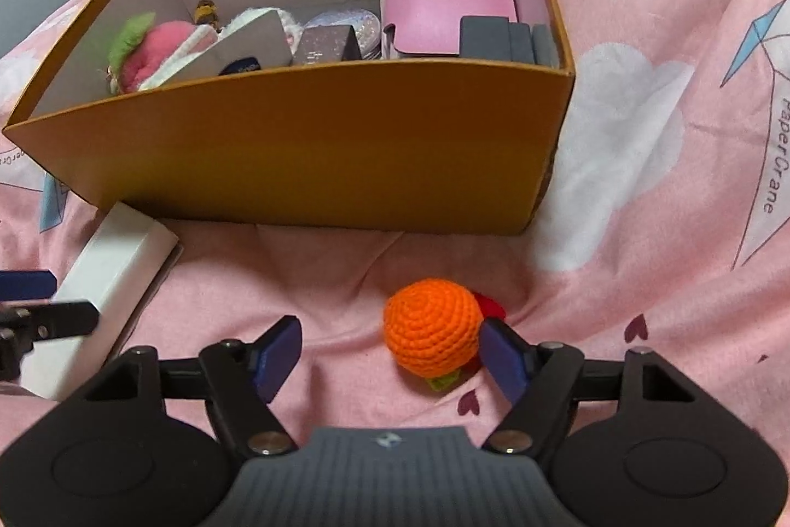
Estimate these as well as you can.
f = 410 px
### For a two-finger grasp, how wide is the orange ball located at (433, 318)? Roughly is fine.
0.04 m.

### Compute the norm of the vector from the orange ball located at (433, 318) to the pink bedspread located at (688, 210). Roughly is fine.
0.12 m.

